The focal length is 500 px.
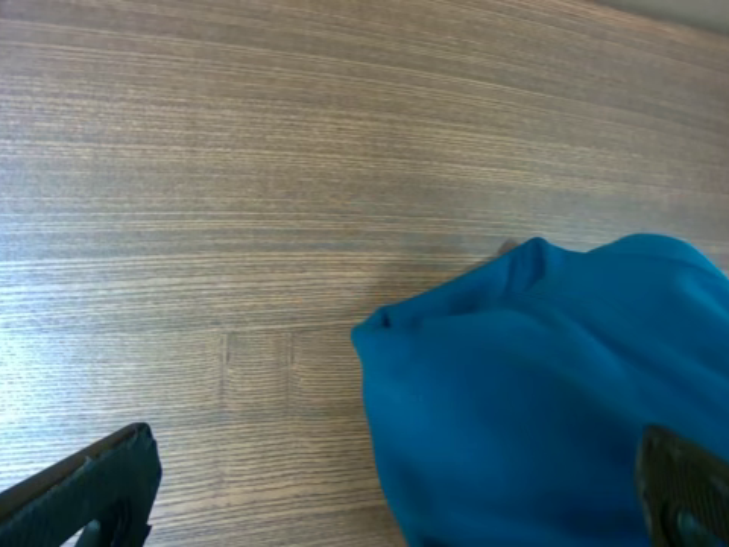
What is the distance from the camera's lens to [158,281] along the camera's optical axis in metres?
0.283

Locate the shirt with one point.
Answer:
(599, 411)

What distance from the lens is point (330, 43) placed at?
13.35 inches

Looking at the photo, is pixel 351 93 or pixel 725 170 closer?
pixel 351 93

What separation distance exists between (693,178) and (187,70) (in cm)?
40.3

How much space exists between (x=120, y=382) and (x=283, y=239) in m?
0.117

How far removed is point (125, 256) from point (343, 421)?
15.4 cm

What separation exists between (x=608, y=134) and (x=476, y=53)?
12.7 cm

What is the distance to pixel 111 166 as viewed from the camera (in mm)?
289

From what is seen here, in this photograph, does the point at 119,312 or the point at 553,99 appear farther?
the point at 553,99

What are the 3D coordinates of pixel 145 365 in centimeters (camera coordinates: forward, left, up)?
(27.2, 11.7, -4.9)

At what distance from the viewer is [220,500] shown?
26.8 cm

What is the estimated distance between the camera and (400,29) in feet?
1.165

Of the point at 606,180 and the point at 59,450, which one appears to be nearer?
the point at 59,450

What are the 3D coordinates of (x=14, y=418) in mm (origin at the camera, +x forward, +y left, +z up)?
(254, 172, -72)

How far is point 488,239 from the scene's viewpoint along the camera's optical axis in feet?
1.111

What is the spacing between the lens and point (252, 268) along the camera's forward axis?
297 millimetres

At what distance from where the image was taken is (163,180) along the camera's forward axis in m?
0.294
